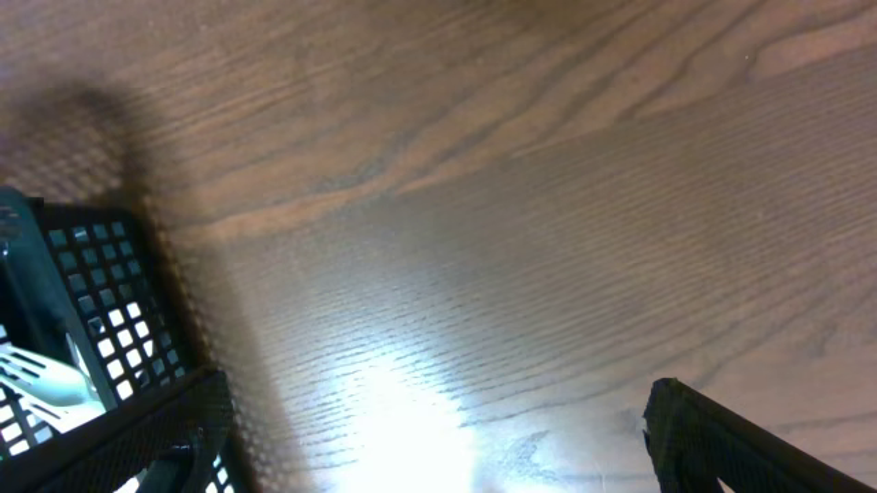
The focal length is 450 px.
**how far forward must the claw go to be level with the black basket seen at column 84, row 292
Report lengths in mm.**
119 millimeters.

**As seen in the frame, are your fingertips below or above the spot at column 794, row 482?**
Above.

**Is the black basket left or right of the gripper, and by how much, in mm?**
Left 178 millimeters.

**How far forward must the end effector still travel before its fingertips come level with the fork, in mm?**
142 millimeters.

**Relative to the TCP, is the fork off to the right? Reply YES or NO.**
NO.

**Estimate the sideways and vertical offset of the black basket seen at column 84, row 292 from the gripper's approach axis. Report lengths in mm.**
Left 178 millimeters and down 43 millimeters.

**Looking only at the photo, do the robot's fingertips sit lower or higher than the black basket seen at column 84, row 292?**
Lower.

